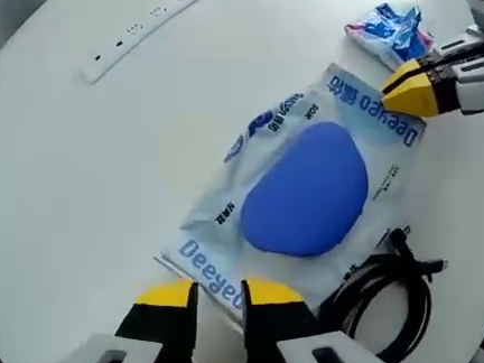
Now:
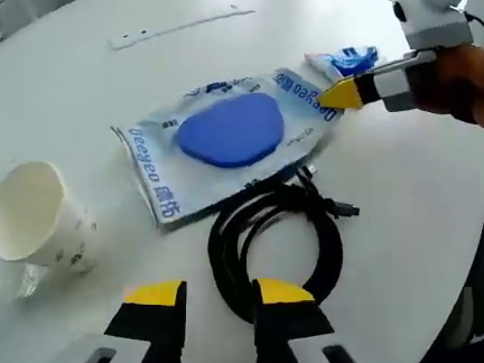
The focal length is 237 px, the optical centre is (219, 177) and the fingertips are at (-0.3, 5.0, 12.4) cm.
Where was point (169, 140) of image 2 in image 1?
[232, 235]
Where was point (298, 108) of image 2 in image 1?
[370, 130]
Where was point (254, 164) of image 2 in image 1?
[345, 239]
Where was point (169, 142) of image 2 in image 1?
[233, 238]
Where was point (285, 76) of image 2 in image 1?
[342, 82]
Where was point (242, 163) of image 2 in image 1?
[331, 243]
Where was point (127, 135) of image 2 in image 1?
[180, 260]
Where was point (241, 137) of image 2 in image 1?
[322, 204]
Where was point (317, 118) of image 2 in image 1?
[396, 143]
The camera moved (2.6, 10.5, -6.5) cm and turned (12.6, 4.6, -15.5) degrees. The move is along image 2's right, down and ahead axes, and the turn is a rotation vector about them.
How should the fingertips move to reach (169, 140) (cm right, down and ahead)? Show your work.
Same point in image 1: (232, 235)
Lens distortion: small
Without the rotation = (232, 235) rotated by (-12.6, -4.6, 15.5) degrees = (189, 293)
Parallax in y = 293 - 140 = 153 px
Pixels from centre = 293 - 177 = 116 px
Depth = (focal length * move down - pixels from centre * move ahead) / parallax = (237 * 10.5 - 116 * (-6.5)) / 153 = (2488.5 - (-754)) / 153 = 3242.5 / 153 = 21.2 cm
Right of the camera = (x - centre x) * depth / focal length = (169 - 219) * 21.2 / 237 = -4.5 cm
Down from the camera = (y - centre y) * depth / focal length = (140 - 177) * 21.2 / 237 = -3.3 cm
From the fingertips = (right, down, depth) - fingertips = (-4.5, -3.3, 21.2) - (-0.3, 5.0, 12.4) = (-4.2, -8.3, 8.8) cm
Between the fingers? no
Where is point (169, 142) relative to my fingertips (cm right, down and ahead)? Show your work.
Same point in image 1: (233, 238)
Lens distortion: small
Without the rotation = (233, 238) rotated by (-12.6, -4.6, 15.5) degrees = (189, 296)
Parallax in y = 296 - 142 = 154 px
Pixels from centre = 296 - 177 = 119 px
Depth = (focal length * move down - pixels from centre * move ahead) / parallax = (237 * 10.5 - 119 * (-6.5)) / 154 = (2488.5 - (-773.5)) / 154 = 3262 / 154 = 21.2 cm
Right of the camera = (x - centre x) * depth / focal length = (169 - 219) * 21.2 / 237 = -4.5 cm
Down from the camera = (y - centre y) * depth / focal length = (142 - 177) * 21.2 / 237 = -3.1 cm
From the fingertips = (right, down, depth) - fingertips = (-4.5, -3.1, 21.2) - (-0.3, 5.0, 12.4) = (-4.2, -8.1, 8.8) cm
Between the fingers? no
